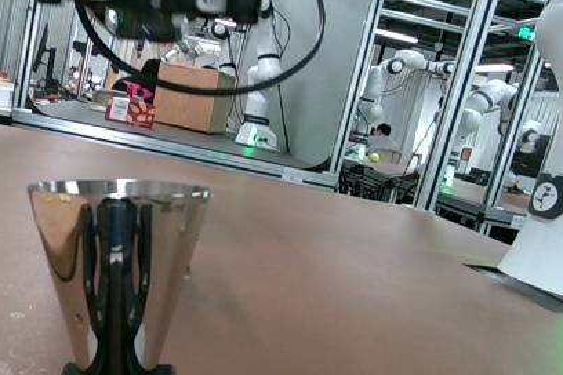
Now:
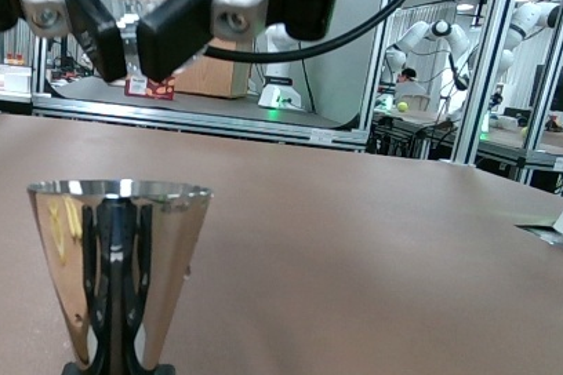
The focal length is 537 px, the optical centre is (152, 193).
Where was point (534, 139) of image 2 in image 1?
[493, 197]
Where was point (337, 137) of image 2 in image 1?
[308, 177]
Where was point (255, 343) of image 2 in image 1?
[200, 332]
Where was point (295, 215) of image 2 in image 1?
[256, 235]
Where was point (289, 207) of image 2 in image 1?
[250, 227]
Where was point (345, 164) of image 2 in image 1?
[314, 201]
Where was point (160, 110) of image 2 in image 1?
[139, 136]
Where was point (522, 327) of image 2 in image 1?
[455, 345]
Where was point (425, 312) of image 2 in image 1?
[367, 324]
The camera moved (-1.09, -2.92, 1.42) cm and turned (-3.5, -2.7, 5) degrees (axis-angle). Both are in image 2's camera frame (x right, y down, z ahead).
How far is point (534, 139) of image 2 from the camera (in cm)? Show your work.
In image 1: (493, 197)
Lens distortion: small
Corrected for the turn = (493, 197) rotated by (3.5, 2.7, -5) degrees = (528, 132)
Shift in y = 132 − 139 = -7 px, too small to triangulate
Estimated depth ≈ 195.2 cm
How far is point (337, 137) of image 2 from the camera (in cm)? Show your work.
In image 1: (308, 177)
Lens distortion: small
Corrected for the turn = (308, 177) rotated by (3.5, 2.7, -5) degrees = (333, 129)
Shift in y = 129 − 137 = -8 px, too small to triangulate
Estimated depth ≈ 183.7 cm
